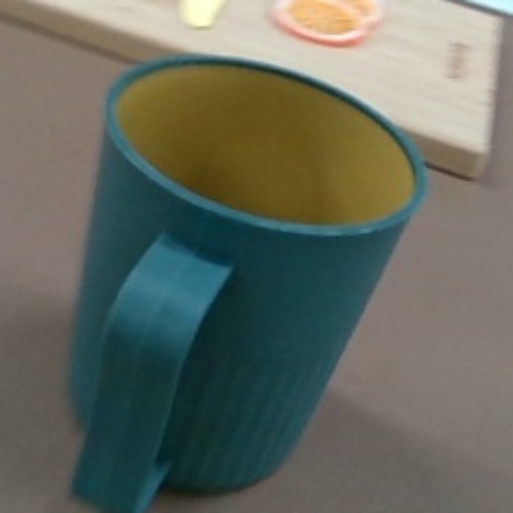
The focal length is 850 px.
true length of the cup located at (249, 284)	0.120 metres
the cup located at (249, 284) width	0.071 metres
